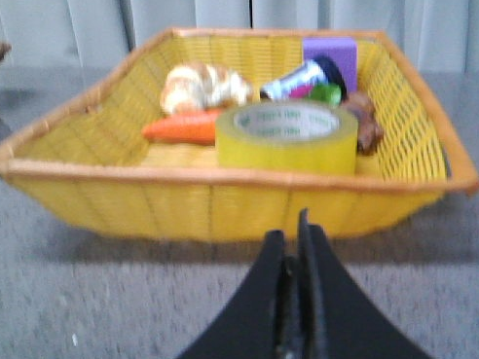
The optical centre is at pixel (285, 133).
Give the carrot's location relative to the fingertip point as (x, y, z) in centimeters; axes follow the camera with x right, y down, z forward. Answer: (-8.7, -3.9, 32.6)
